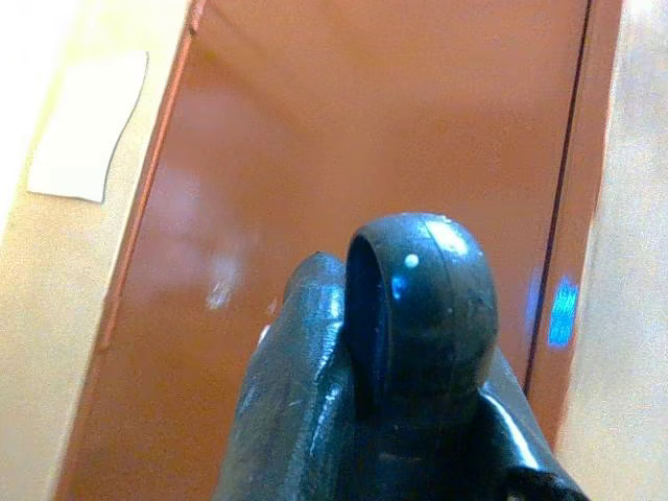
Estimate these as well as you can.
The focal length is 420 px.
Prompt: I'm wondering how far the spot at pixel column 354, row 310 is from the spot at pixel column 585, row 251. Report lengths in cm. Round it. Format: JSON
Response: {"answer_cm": 55}

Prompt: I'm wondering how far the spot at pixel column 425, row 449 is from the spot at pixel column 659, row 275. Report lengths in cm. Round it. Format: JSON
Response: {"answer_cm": 57}

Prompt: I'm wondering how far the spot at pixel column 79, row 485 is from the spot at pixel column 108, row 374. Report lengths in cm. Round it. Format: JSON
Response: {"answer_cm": 24}

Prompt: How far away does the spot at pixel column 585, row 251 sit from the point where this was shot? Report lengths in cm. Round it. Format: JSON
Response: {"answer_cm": 52}

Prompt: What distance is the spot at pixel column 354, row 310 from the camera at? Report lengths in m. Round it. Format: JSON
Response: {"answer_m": 0.06}

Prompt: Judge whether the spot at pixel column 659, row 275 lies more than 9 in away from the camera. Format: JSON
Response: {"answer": true}

